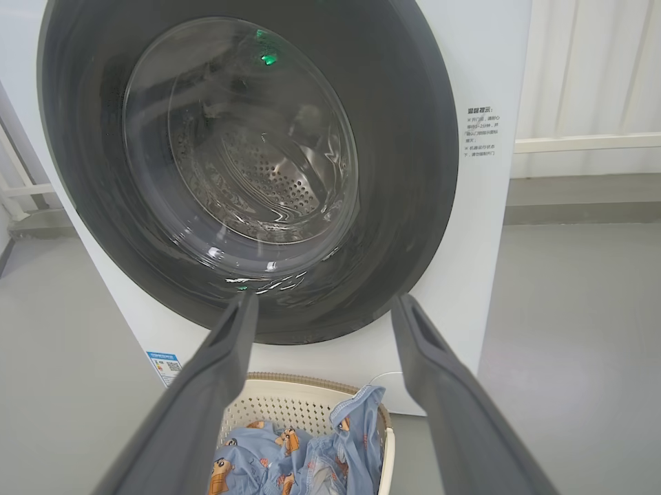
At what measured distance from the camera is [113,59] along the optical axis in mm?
334

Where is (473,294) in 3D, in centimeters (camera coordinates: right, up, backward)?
(17.2, -5.8, -41.8)

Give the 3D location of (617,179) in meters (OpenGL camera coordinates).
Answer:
(0.979, 0.231, -1.168)

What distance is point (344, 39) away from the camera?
0.27m

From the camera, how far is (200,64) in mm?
350

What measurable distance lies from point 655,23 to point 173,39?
122.9 cm

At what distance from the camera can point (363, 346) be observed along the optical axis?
0.49 metres

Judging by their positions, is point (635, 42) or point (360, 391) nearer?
point (360, 391)

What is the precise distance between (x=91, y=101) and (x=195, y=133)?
115 millimetres

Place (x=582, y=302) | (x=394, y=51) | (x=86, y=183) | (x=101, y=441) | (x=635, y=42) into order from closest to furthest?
(x=394, y=51)
(x=86, y=183)
(x=101, y=441)
(x=582, y=302)
(x=635, y=42)

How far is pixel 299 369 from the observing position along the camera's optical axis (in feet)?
1.79

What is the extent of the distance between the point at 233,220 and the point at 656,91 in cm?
125.6

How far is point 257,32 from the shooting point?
31.0 centimetres

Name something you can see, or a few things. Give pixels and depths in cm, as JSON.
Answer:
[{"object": "door", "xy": [417, 137], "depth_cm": 29.4}]

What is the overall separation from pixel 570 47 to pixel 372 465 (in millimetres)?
1175

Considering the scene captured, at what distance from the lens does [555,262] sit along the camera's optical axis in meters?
0.93

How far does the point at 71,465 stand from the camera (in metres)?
0.55

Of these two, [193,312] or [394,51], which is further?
[193,312]
